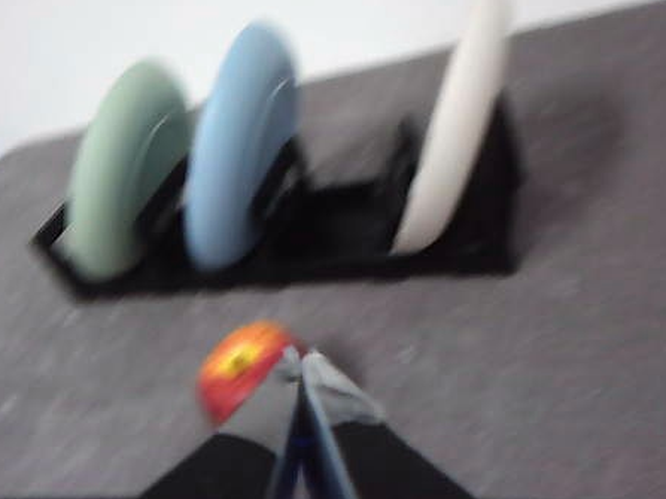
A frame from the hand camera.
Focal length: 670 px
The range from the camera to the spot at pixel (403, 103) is 70.1 cm.
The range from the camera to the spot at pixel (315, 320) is 48.6 cm.
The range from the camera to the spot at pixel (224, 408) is 36.7 cm.
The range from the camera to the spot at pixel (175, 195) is 58.8 cm.
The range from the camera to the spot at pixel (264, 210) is 50.9 cm.
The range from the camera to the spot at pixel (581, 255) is 44.7 cm.
